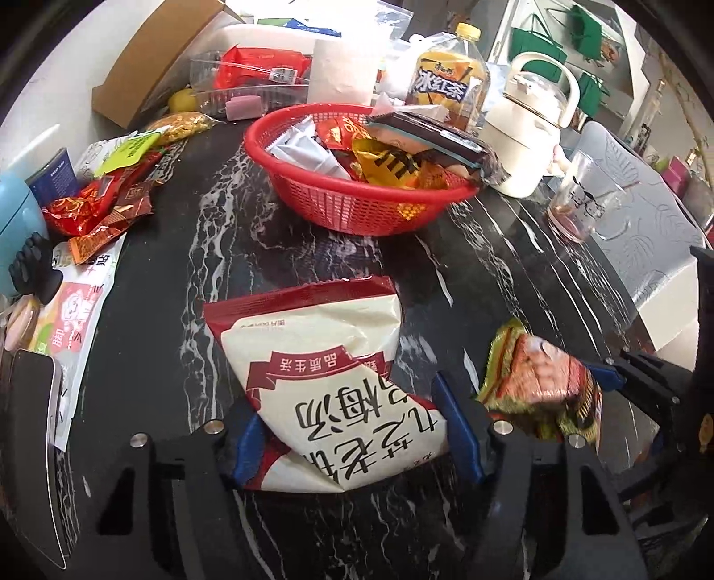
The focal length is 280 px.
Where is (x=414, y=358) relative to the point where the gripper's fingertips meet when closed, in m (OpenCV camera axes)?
(0.033, -0.004, 0.015)

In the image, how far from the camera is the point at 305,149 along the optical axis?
0.509 ft

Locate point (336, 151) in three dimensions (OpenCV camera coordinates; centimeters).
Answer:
(-1.4, -10.9, 17.6)

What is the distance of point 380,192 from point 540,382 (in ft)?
0.407

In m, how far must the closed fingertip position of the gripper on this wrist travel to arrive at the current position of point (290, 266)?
0.079

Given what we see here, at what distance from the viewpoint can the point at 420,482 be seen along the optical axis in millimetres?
107

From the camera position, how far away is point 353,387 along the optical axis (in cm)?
8.0

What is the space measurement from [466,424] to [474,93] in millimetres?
359

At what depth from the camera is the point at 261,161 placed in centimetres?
13.2

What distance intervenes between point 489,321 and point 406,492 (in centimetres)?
12.1

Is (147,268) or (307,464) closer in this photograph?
(307,464)

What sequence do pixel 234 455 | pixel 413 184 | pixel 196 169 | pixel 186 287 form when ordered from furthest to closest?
pixel 196 169, pixel 413 184, pixel 186 287, pixel 234 455

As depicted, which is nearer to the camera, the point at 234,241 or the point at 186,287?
the point at 186,287

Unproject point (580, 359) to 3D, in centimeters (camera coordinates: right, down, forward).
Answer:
(18.6, 4.7, 16.6)

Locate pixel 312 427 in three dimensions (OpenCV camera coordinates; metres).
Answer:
(-0.013, 0.037, 0.076)

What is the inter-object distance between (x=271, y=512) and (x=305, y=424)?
0.196 feet

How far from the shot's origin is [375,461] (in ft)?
0.238

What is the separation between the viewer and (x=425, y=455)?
7.9 centimetres

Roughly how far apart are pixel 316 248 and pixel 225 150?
7.48 inches

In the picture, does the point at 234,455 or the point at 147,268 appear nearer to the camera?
the point at 234,455

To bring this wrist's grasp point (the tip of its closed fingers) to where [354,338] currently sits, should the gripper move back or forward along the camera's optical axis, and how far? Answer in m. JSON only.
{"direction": "back", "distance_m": 0.041}

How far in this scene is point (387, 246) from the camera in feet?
0.629

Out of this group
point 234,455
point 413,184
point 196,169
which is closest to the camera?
point 234,455

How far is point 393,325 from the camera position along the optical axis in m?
0.096

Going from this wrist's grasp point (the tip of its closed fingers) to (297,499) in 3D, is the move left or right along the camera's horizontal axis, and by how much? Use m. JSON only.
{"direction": "left", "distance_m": 0.025}

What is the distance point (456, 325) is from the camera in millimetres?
163

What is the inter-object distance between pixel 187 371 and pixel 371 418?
99 mm
